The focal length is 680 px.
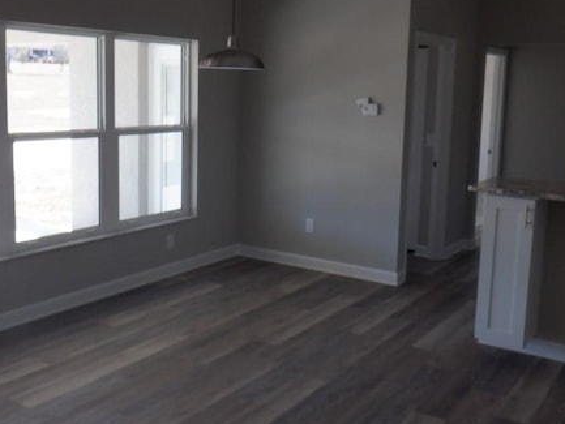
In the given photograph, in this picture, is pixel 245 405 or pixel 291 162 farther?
pixel 291 162

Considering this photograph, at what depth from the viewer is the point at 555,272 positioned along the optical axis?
14.1ft

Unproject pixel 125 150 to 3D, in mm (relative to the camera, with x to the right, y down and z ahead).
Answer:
(-1240, -487, 5357)

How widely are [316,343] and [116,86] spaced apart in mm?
2472

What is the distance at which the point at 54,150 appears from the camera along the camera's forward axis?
4743 mm

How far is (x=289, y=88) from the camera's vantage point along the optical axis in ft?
19.9

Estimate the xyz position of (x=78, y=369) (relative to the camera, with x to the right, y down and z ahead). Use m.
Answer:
(-1.16, 0.90, 3.91)

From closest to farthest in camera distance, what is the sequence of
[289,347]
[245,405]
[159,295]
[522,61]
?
[245,405] → [289,347] → [159,295] → [522,61]

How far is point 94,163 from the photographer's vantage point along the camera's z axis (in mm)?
5090

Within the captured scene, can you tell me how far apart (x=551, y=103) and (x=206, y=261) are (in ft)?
13.9

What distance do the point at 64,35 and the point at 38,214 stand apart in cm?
127

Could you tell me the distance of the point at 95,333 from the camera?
14.7 feet

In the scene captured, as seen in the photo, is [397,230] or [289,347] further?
[397,230]

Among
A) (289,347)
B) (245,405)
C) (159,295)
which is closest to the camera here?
(245,405)

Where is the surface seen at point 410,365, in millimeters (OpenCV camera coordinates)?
(767, 921, 4115)

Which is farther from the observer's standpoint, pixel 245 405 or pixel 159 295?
pixel 159 295

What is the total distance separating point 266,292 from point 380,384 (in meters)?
1.74

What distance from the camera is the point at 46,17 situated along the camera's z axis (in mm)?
4415

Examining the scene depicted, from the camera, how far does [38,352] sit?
413 cm

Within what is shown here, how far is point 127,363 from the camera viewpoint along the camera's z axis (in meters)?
4.03

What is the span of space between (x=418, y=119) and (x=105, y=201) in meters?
3.01

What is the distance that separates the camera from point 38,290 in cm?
469

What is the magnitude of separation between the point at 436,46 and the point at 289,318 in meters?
2.99
